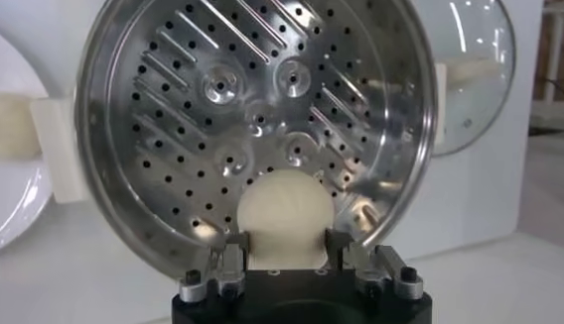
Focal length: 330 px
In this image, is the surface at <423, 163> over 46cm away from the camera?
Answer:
No
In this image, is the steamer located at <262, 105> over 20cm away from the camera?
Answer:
Yes
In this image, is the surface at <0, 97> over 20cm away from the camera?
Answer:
Yes
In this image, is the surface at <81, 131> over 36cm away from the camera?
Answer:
No
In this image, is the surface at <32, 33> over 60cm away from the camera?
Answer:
No
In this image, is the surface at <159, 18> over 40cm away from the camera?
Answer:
No
